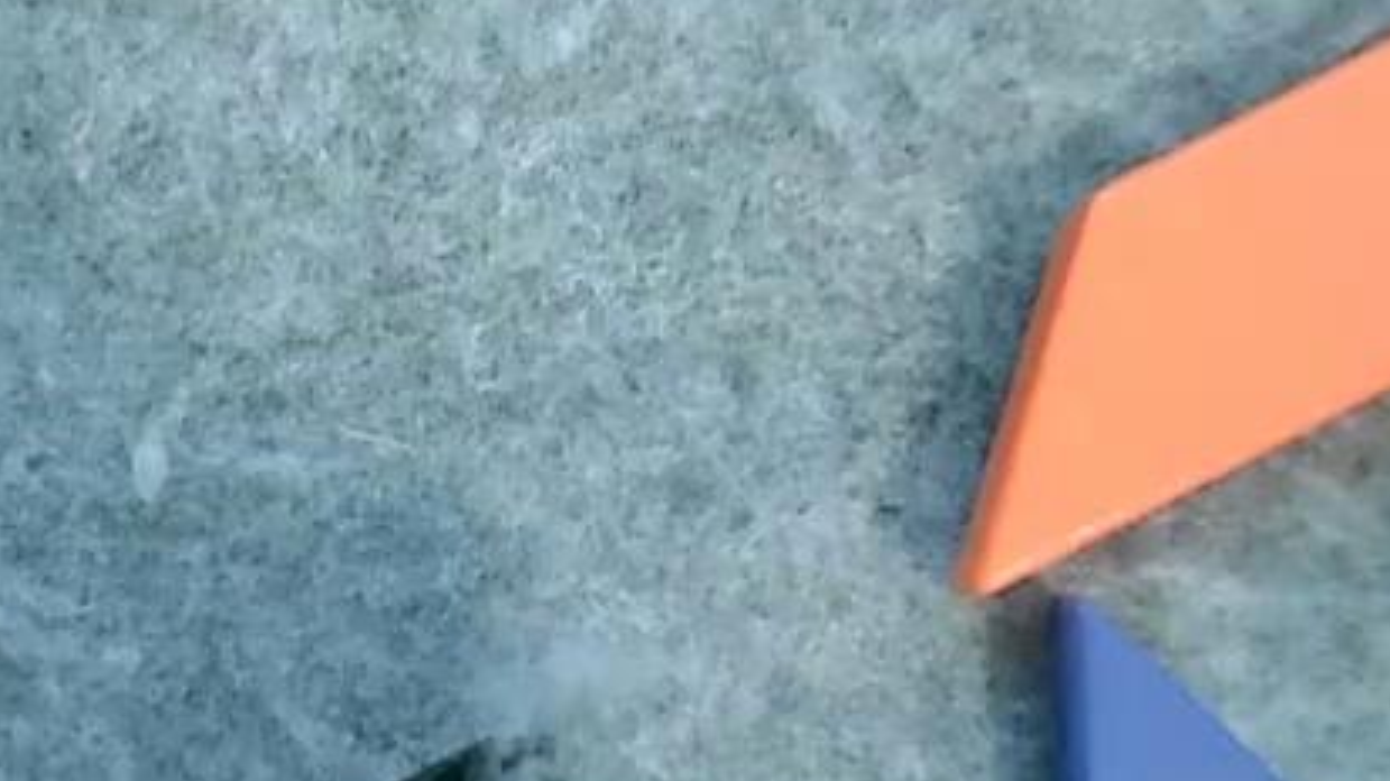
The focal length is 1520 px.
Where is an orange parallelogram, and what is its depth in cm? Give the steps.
Pixel: (1337, 240)
Endpoints: (1219, 130), (1360, 402)
Size in pixels = sqrt((1360 - 1219)^2 + (402 - 130)^2) = 306 px
Real size: about 2.4 cm
Distance = focal length * real size / size in pixels = 1520 * 2.4 / 306 = 11.9 cm
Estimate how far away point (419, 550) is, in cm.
13.4
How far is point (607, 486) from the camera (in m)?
0.133
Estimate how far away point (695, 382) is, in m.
0.133
